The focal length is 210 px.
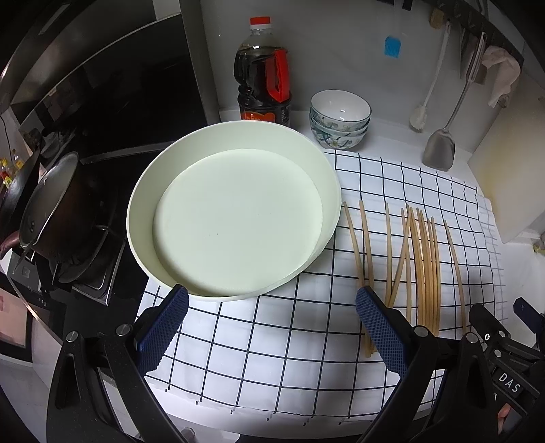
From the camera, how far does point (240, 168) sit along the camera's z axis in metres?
0.340

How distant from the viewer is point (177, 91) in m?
0.308

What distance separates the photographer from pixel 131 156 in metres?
0.429

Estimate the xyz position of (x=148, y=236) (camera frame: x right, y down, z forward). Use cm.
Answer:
(-18.4, 1.2, 27.1)

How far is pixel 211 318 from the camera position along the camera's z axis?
0.813 feet

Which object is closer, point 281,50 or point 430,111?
point 281,50

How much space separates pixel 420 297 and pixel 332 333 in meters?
0.150

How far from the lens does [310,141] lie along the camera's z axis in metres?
0.287

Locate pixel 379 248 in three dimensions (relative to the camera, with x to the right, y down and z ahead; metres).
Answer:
(0.165, 0.031, 0.291)

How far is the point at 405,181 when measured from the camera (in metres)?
0.344

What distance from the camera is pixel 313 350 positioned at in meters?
0.226

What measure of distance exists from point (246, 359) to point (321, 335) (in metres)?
0.099

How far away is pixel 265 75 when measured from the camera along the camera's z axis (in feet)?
0.894

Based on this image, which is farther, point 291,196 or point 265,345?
point 291,196

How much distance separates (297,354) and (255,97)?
1.283ft

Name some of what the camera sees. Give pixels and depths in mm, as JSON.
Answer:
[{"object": "wooden chopsticks", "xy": [426, 266], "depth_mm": 268}, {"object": "checked cloth", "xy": [273, 341], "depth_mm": 233}, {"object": "soy sauce bottle", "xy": [262, 78], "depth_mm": 278}, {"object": "round white basin", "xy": [235, 143], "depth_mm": 352}]

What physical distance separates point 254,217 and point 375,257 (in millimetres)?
190

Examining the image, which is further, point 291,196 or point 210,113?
point 210,113
